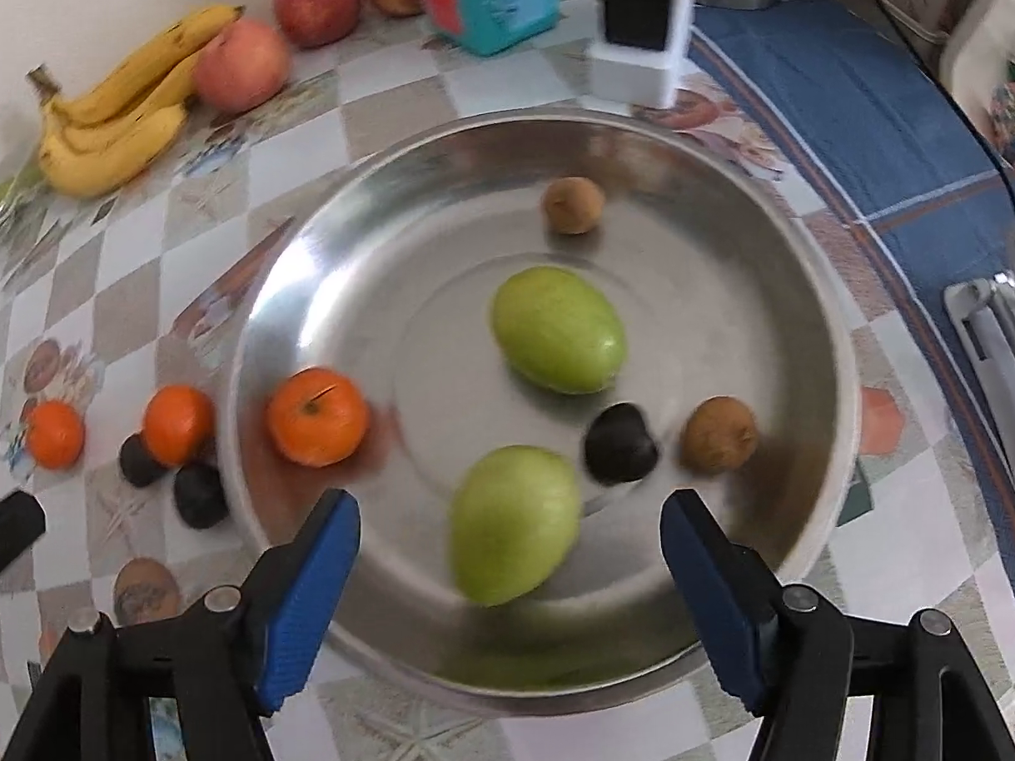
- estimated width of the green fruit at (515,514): 3.9cm
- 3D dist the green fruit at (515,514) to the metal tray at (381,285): 12.5cm
